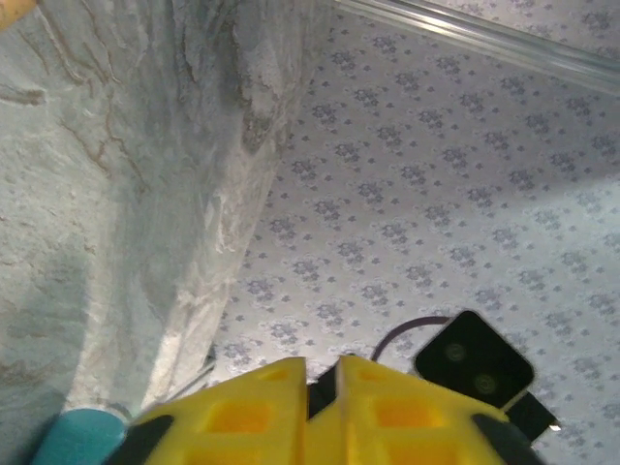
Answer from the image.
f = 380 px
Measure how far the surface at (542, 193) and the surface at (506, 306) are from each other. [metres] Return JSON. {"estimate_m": 0.221}
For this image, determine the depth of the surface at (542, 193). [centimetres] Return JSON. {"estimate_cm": 69.6}
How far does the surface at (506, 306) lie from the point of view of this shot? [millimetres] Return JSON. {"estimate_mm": 668}
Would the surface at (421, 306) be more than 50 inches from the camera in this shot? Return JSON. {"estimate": false}
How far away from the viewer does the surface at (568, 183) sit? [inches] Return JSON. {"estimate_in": 27.5}
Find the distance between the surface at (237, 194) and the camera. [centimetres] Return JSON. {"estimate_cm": 43.6}
